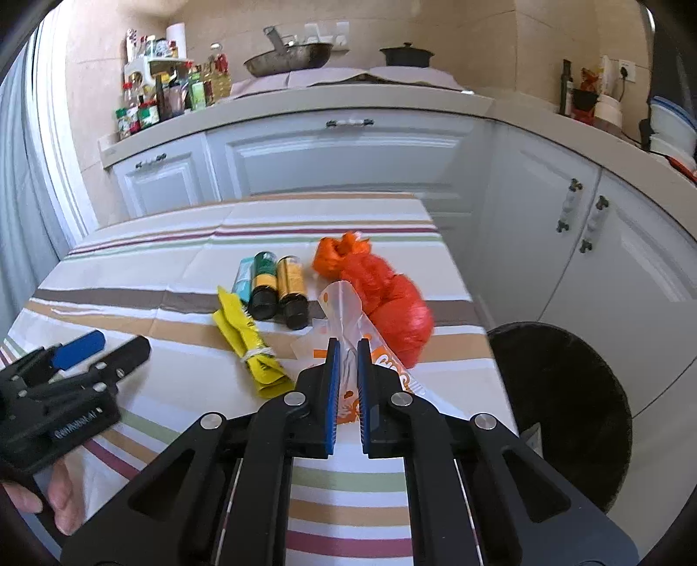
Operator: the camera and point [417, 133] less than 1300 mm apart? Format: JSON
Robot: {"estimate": true}
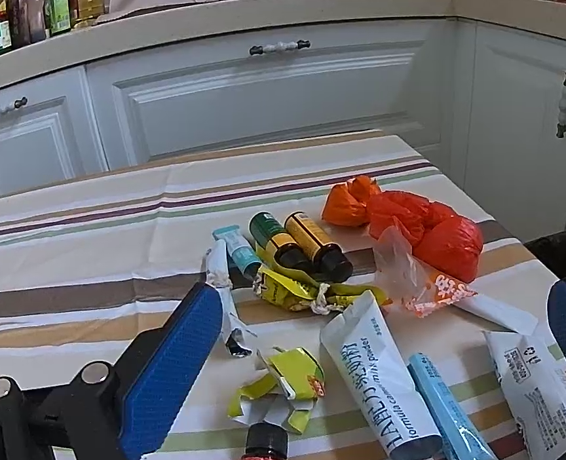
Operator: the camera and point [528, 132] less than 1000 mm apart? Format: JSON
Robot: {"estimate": true}
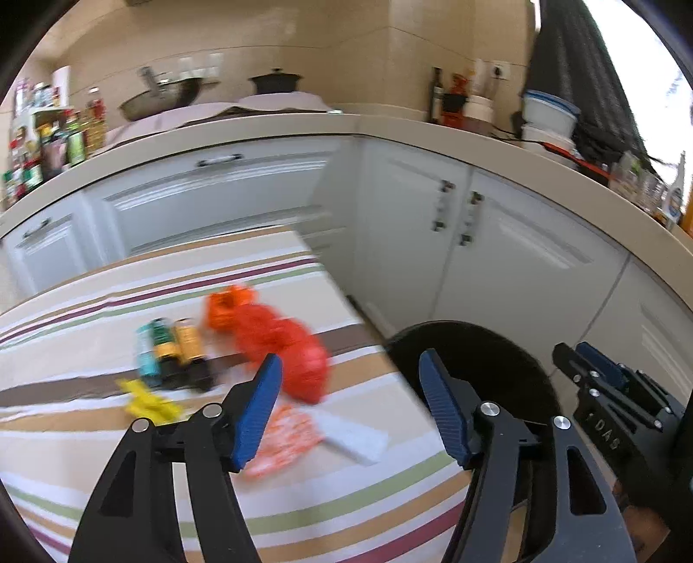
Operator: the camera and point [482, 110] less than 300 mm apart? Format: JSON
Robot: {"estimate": false}
